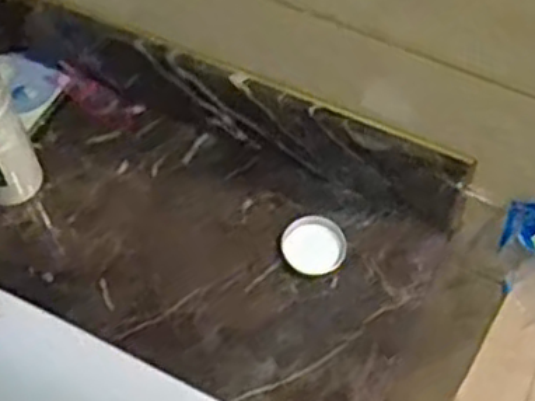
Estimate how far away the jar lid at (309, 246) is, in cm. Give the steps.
Edges: (279, 245), (348, 246)
Physical span ≈ 6.4 cm
Apparent span = √((348 − 279)² + (246 − 245)²) = 69 px
Focal length ≈ 880 px
Distance from the camera = focal length × physical span / apparent span = 880 × 6.4 / 69 = 81.6 cm
